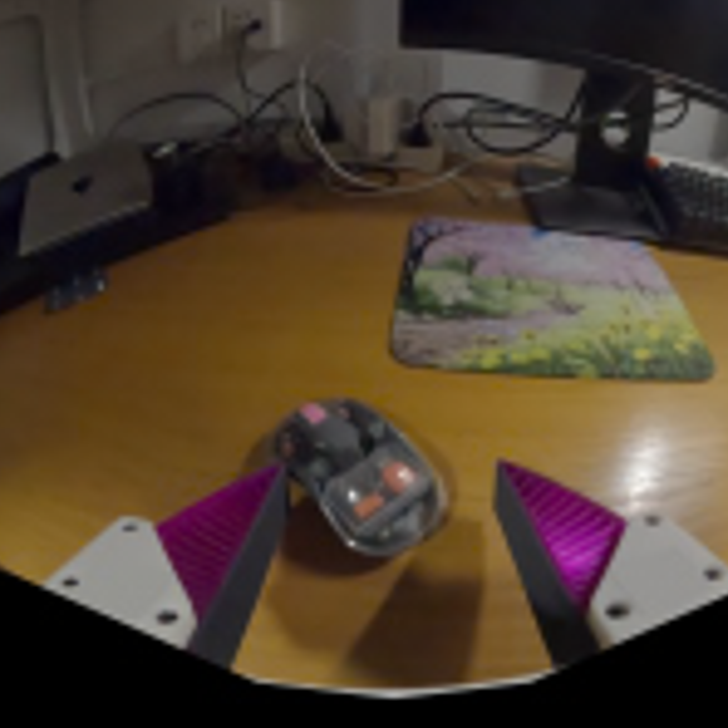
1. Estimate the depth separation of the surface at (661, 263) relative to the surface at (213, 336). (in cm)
5.8
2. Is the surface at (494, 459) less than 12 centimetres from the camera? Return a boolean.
false
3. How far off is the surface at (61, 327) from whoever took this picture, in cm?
32.0
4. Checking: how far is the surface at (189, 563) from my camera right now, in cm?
9.5
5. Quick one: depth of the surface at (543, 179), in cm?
48.6
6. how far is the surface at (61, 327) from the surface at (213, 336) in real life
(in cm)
16.5
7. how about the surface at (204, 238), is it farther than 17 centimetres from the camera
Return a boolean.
true
